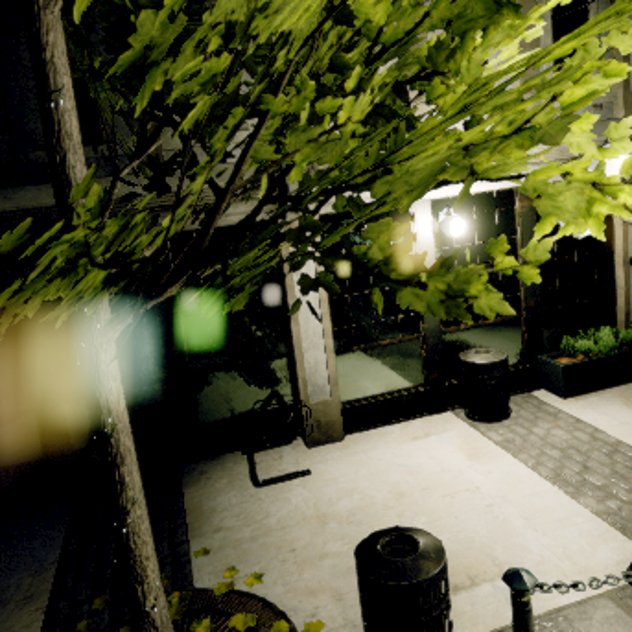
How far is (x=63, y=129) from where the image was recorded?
3.30m

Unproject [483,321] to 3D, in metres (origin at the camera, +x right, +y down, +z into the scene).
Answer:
(2.35, 0.06, 8.31)

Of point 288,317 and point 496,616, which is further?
point 288,317

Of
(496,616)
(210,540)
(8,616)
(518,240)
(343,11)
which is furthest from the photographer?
(518,240)

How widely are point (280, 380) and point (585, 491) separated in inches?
151

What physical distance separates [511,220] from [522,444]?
9.94 ft

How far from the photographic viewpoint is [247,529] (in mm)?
6178

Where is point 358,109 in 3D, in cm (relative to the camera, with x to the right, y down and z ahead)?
(20, -98, 272)

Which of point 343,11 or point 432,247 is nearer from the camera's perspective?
point 343,11

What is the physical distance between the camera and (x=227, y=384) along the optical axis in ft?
25.7

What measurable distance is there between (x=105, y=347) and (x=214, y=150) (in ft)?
6.13

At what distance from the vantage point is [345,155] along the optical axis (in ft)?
8.96

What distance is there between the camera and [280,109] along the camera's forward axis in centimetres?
253

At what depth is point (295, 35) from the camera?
2156 mm

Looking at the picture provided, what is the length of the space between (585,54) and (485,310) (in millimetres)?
1513

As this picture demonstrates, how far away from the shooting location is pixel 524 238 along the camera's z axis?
818 cm

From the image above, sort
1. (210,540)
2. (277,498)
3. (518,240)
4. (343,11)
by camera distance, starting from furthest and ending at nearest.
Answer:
(518,240), (277,498), (210,540), (343,11)

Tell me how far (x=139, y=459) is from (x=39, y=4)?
5.82 meters

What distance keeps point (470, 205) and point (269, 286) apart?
9.61 ft

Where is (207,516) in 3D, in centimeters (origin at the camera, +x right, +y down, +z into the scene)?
(-117, 215, 650)

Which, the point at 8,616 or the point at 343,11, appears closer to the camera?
the point at 343,11

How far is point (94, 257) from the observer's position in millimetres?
1930

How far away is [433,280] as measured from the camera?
2.78 m
